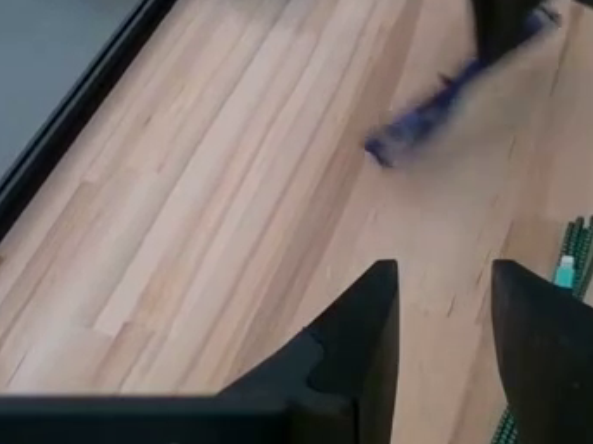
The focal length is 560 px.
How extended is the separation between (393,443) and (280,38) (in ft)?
1.135

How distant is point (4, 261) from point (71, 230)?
5.9 cm

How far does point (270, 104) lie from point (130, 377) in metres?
0.222

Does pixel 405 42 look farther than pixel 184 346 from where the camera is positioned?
Yes

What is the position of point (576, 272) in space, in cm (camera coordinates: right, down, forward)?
(15.0, 2.8, 28.1)

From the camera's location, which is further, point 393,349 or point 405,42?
point 405,42

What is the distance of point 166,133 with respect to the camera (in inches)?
19.07

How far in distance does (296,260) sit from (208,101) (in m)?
0.186

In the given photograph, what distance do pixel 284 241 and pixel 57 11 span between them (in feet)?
8.017

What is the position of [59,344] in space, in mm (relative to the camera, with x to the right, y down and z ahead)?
(-157, 82, 418)

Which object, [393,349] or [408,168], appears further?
[408,168]

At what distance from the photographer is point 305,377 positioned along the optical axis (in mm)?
64

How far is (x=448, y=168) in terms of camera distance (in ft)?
1.185

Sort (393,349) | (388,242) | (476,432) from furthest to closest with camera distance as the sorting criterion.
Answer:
(388,242) → (476,432) → (393,349)

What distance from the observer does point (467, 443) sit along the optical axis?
279 millimetres

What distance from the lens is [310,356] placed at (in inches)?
2.71

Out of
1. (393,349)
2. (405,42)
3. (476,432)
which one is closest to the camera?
(393,349)

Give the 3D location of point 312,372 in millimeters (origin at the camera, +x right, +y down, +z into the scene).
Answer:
(2, 17, 65)

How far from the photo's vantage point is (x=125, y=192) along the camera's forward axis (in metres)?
0.468

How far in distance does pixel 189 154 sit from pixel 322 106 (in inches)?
4.45

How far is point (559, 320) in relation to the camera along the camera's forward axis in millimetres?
74

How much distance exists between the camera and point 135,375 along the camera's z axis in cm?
37.9

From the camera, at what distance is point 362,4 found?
47.6 cm
